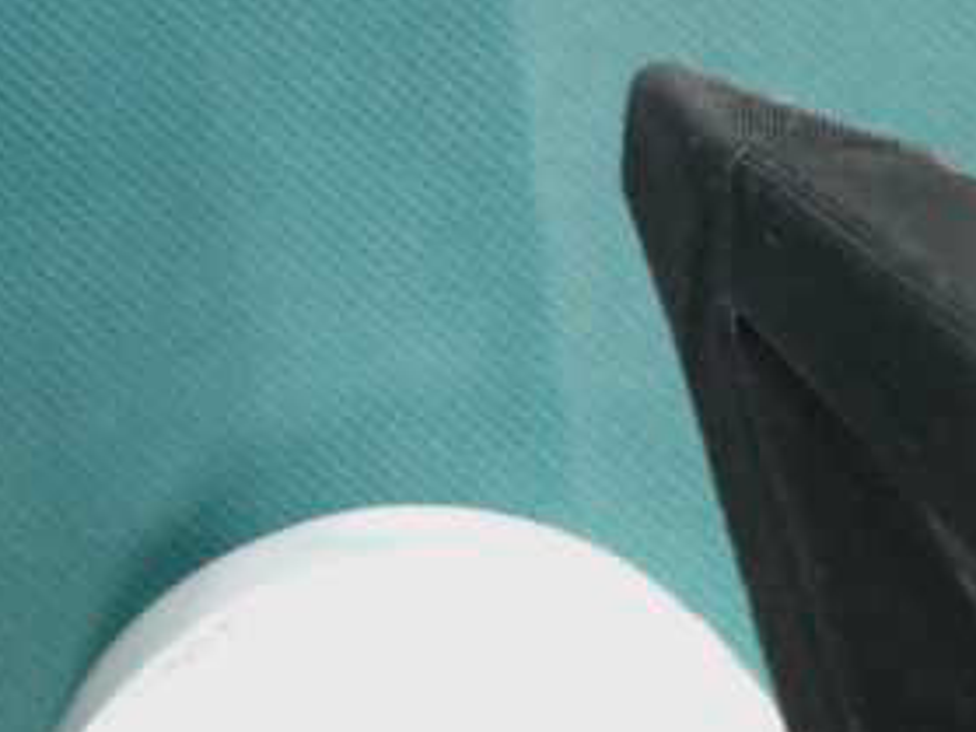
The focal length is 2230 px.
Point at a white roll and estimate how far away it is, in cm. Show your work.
Position in the image: (376, 646)
Edges: (111, 648), (730, 653)
Apparent size = √((730 - 111)² + (653 - 648)²) = 619 px
Actual size ≈ 5.4 cm
Distance = focal length · actual size / apparent size = 2230 · 5.4 / 619 = 19.5 cm
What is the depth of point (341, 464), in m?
0.21
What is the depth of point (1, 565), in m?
0.21
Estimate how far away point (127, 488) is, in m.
0.21
